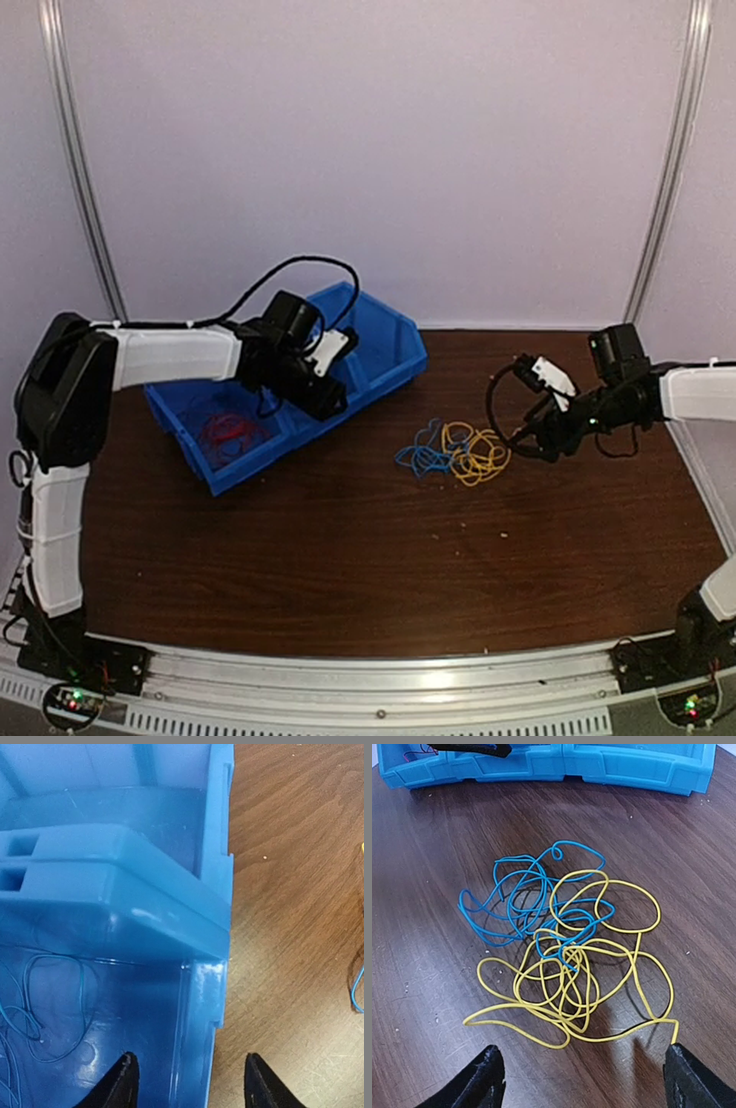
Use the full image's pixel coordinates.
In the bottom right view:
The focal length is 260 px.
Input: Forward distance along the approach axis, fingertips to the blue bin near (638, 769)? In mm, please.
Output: 212 millimeters more.
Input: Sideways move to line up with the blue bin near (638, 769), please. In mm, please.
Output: 57 millimeters right or so.
